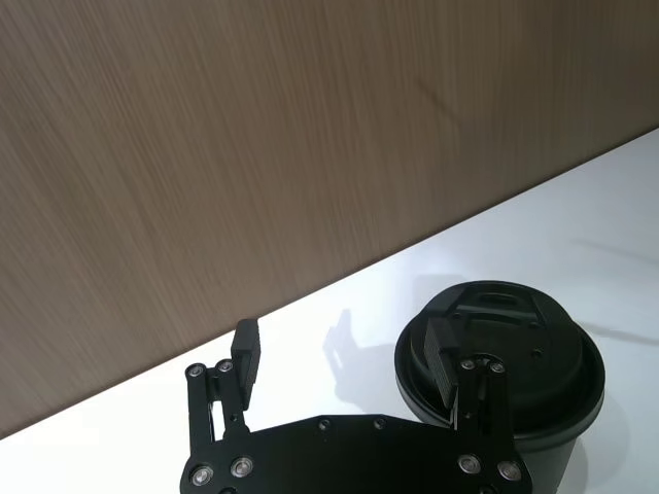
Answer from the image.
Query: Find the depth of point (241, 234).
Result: approx. 377 mm
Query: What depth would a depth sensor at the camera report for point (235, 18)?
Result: approx. 309 mm
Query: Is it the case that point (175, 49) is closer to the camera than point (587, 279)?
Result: yes
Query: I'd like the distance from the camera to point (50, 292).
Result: approx. 323 mm
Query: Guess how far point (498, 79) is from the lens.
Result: approx. 438 mm
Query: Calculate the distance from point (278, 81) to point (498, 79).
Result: approx. 252 mm
